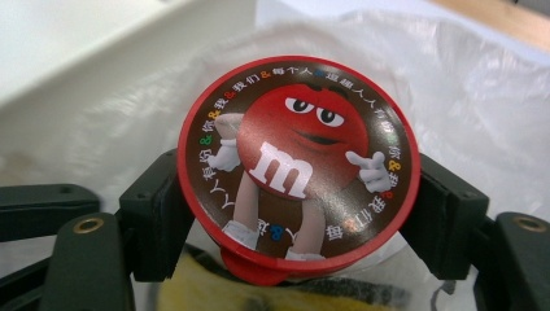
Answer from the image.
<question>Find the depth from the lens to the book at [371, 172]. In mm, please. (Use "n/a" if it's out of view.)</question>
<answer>n/a</answer>
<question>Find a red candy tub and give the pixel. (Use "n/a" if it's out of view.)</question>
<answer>[295, 161]</answer>
